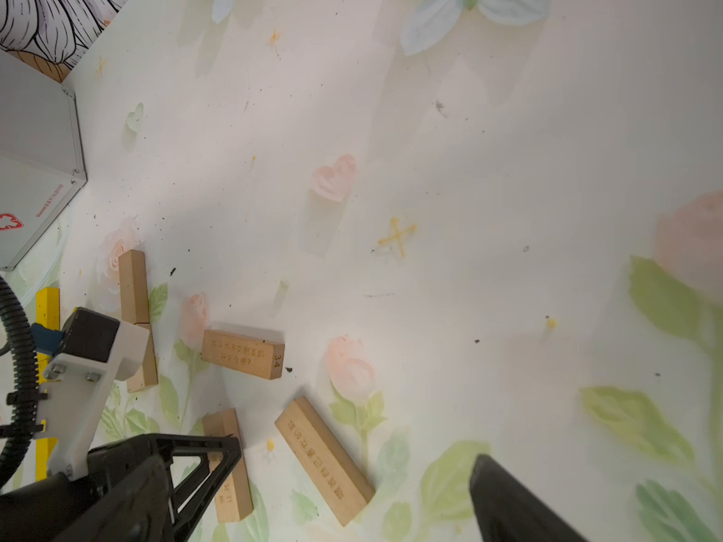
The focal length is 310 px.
The separation between the fingertips and the pale wood block near (x=243, y=353) measures 16 centimeters.
